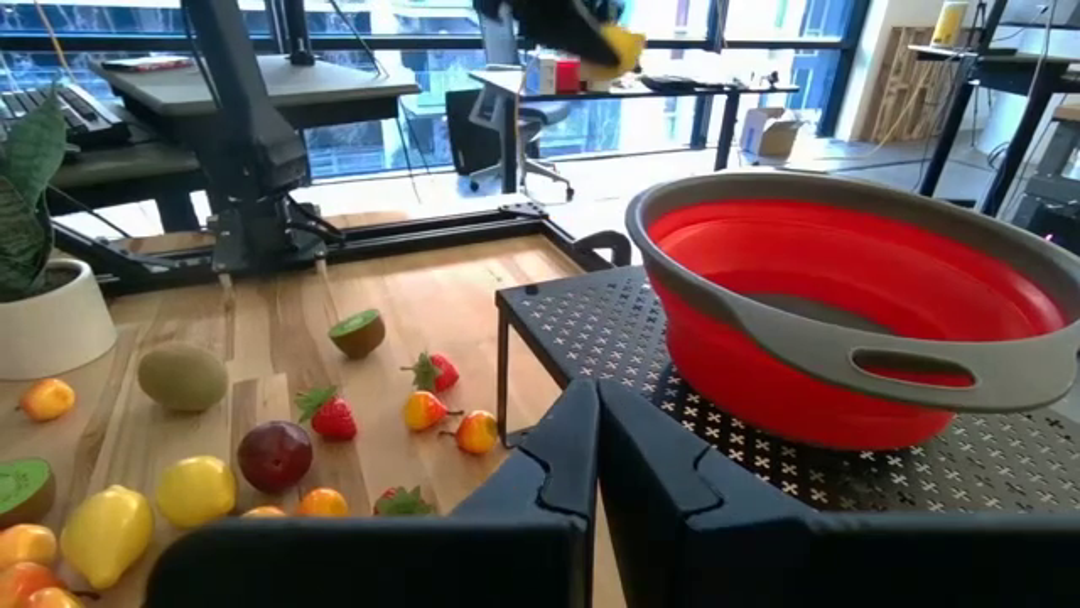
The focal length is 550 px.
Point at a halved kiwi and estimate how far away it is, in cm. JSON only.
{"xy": [358, 335], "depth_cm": 50.8}
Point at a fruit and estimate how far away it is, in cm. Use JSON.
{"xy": [275, 446], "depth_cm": 36.9}
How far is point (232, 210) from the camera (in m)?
0.639
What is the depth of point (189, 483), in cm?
34.1
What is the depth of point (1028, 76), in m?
2.516
